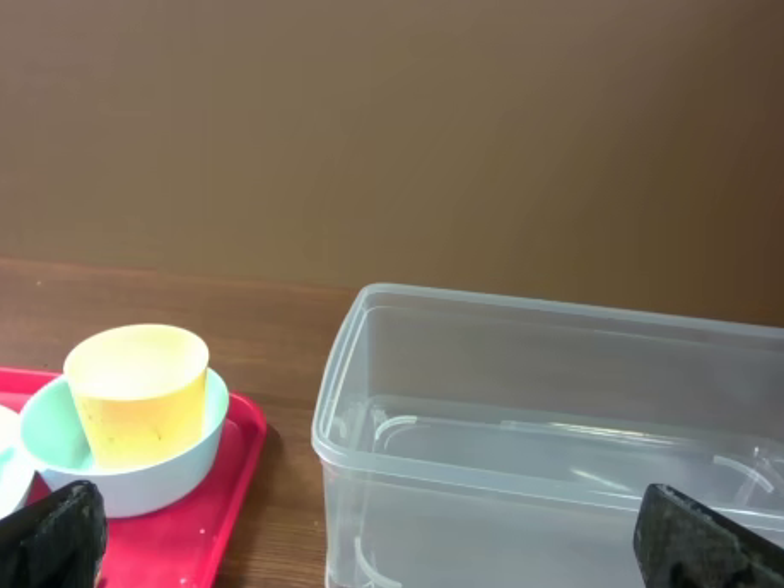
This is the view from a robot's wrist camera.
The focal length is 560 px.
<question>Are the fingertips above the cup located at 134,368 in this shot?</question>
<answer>No.</answer>
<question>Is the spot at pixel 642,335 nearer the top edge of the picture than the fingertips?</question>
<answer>Yes.</answer>
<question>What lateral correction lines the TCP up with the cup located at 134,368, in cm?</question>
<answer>Probably 13.7 cm to the left.</answer>
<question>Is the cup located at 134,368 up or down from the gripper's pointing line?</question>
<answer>Shift down.</answer>
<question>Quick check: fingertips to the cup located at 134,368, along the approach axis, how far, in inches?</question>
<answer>The cup located at 134,368 is 7.9 in ahead.</answer>
